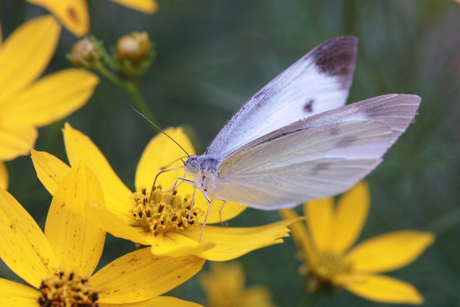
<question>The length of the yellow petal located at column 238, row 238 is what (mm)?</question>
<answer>17 mm.</answer>
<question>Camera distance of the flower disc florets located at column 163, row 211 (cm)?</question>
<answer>7.9 cm.</answer>
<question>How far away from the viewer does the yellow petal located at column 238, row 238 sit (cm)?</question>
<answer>7.7 cm.</answer>
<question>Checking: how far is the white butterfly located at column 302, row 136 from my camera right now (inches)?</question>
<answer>3.4 in.</answer>
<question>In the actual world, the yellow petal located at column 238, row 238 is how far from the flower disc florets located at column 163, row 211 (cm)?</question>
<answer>1.0 cm.</answer>
